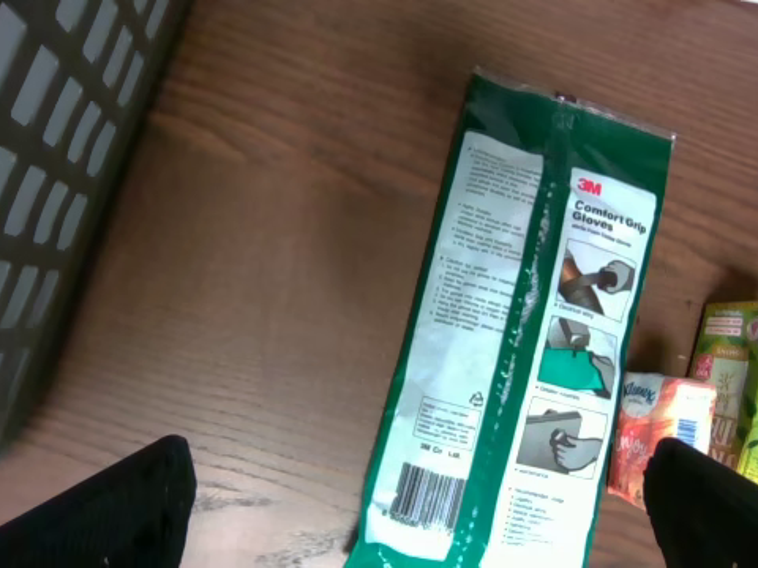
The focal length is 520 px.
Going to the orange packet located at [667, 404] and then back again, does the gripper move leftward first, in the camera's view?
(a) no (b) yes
a
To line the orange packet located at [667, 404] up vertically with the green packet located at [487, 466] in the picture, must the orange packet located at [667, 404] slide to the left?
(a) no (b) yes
b
